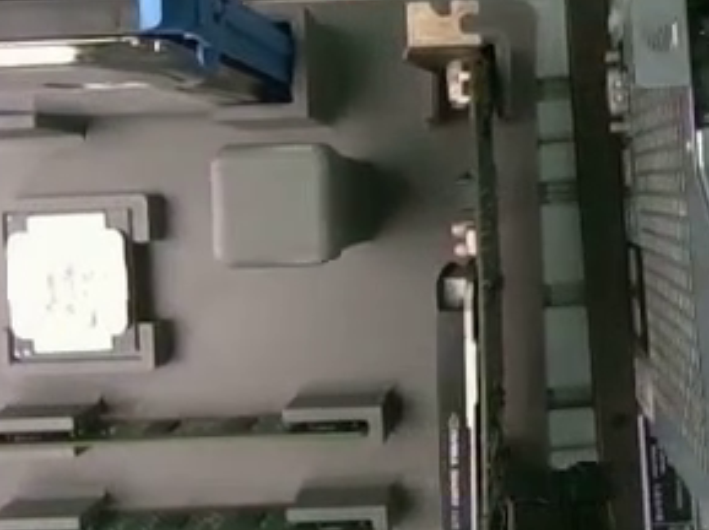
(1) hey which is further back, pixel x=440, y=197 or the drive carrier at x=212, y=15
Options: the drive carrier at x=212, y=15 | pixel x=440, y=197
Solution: pixel x=440, y=197
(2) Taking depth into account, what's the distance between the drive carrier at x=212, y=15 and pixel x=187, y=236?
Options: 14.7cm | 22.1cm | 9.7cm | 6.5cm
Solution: 14.7cm
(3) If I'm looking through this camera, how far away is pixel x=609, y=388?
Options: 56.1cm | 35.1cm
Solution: 35.1cm
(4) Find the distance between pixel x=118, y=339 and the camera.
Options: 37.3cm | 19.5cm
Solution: 37.3cm
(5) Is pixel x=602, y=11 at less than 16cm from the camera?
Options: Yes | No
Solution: No
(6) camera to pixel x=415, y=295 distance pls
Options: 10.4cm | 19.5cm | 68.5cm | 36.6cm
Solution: 36.6cm
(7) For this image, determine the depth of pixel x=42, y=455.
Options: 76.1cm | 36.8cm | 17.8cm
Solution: 36.8cm
